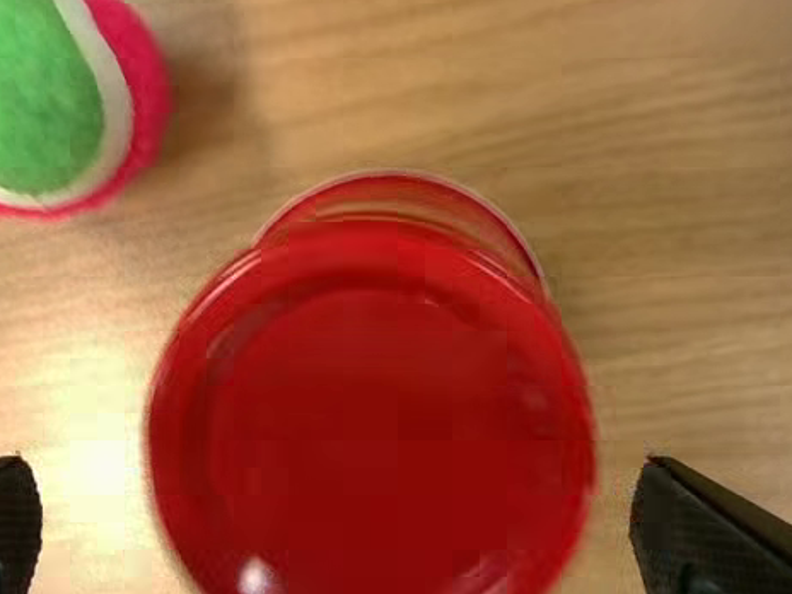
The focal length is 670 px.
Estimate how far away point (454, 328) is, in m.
0.087
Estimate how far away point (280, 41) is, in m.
0.203
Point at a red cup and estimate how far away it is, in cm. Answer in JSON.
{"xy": [371, 429], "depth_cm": 8.9}
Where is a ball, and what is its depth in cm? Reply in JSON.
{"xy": [26, 82], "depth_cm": 14.9}
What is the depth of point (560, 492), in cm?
8.7
